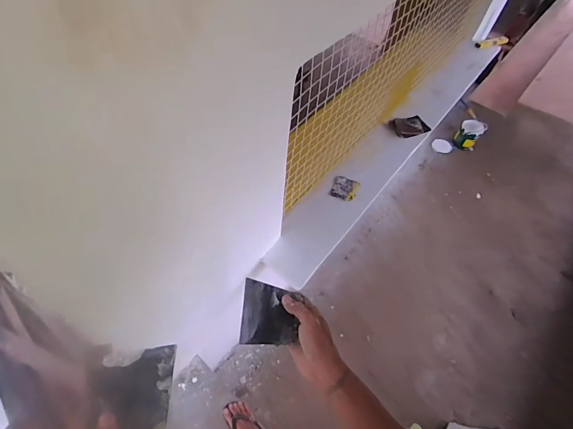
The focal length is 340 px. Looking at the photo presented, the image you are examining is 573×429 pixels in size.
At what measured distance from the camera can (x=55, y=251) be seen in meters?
1.14

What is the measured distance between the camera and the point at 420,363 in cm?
194.9

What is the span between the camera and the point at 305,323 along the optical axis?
0.50 metres

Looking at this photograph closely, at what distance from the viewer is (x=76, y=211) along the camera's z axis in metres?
1.12

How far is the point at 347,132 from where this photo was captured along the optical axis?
5.024 feet

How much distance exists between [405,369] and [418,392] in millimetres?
122

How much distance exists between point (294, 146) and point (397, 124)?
893 mm

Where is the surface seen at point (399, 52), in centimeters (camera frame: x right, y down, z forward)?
(48.2, -69.3, 141.5)

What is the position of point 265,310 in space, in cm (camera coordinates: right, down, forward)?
(-3.3, 14.7, 52.9)

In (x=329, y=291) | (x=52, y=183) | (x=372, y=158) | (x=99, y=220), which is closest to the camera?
(x=52, y=183)

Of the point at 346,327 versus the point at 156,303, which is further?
the point at 346,327

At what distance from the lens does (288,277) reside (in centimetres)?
144.6

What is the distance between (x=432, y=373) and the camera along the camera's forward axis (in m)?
1.93

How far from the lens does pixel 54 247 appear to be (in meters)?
1.13

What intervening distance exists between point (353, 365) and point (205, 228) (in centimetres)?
126.2

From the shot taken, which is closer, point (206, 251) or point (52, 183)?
point (52, 183)

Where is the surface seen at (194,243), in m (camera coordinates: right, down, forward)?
(-0.367, 0.112, 1.331)

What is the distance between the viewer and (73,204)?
3.647 ft

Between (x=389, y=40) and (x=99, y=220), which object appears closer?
(x=99, y=220)

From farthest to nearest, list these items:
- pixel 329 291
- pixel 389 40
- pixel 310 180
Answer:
1. pixel 329 291
2. pixel 310 180
3. pixel 389 40

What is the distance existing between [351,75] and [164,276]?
3.438 feet

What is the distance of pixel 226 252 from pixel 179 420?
622 mm

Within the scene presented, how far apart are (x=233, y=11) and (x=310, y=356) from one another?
3.851 ft
